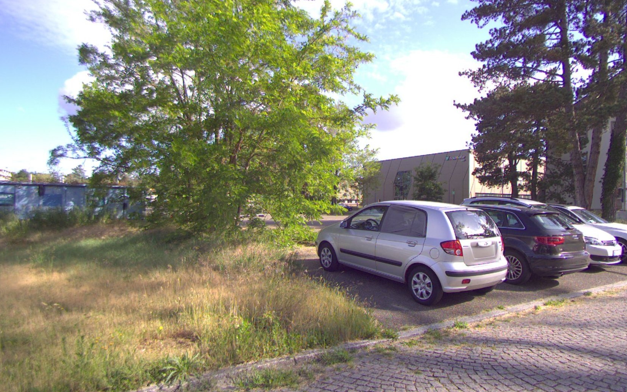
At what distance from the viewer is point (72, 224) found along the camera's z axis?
41.3ft

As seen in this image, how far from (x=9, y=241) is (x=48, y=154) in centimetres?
259

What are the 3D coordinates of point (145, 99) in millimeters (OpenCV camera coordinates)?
(-4173, -2303, 9242)

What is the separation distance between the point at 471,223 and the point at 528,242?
1.45 metres

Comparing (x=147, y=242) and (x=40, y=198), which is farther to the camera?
(x=40, y=198)

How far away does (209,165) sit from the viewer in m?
9.79

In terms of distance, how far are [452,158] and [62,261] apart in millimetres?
63336

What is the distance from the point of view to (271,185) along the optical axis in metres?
10.2

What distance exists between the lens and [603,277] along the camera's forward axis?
26.0ft

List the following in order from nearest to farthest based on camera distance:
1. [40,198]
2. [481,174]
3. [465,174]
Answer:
[40,198]
[481,174]
[465,174]

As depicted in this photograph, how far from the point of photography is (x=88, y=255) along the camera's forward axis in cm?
797

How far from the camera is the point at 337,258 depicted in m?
7.58

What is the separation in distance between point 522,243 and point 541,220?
525 millimetres

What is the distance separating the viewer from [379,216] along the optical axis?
6280 mm

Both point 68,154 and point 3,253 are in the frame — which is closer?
point 3,253

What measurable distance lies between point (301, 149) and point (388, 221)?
3574 millimetres

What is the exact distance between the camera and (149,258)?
7617 millimetres

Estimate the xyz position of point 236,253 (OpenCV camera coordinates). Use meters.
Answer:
(-1.63, 1.19, 7.90)

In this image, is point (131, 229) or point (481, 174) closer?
point (131, 229)

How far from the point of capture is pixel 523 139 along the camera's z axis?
20.3m

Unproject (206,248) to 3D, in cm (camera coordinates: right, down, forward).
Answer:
(-240, 114, 835)

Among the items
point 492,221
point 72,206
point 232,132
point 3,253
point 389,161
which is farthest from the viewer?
point 389,161

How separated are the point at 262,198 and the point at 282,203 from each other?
1.40 metres
